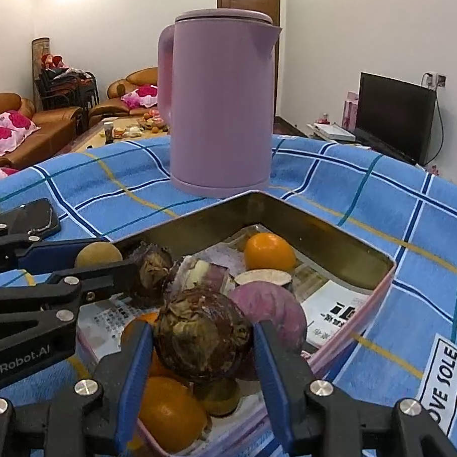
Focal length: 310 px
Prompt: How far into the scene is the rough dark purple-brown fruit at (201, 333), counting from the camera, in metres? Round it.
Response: 0.12 m

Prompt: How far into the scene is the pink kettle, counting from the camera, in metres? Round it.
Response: 0.28 m

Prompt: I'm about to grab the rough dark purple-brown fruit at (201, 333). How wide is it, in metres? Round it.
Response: 0.04 m

